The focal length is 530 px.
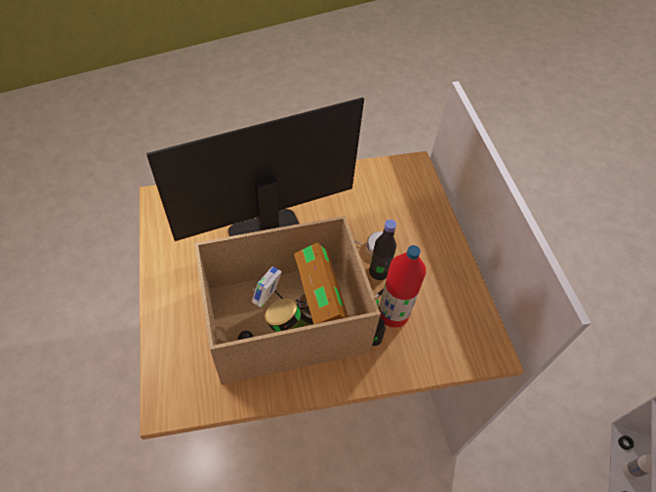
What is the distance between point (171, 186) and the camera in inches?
50.17

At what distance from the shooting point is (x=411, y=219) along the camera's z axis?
66.45 inches

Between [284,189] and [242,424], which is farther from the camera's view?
[242,424]

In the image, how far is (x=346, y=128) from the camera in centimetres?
136.7

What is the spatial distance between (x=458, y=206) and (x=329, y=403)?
30.96 inches

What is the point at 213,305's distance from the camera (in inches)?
57.87

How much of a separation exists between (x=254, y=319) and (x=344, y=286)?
27.7cm

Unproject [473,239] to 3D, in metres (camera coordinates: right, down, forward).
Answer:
(0.451, -0.020, 1.660)

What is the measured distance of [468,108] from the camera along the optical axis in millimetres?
1582

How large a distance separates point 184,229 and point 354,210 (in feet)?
1.834

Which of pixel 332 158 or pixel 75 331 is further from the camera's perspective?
pixel 75 331

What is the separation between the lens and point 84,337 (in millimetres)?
2346

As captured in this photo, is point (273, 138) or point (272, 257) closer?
point (273, 138)

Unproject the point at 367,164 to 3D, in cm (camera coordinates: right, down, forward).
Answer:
(13.5, -28.0, 181.7)

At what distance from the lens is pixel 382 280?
1550 mm

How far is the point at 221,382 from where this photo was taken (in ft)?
4.354

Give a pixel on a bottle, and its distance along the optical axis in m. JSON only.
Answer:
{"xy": [384, 252], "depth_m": 1.436}

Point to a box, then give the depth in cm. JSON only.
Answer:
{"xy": [266, 286], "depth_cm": 127.4}

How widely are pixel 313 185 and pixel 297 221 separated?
185 mm
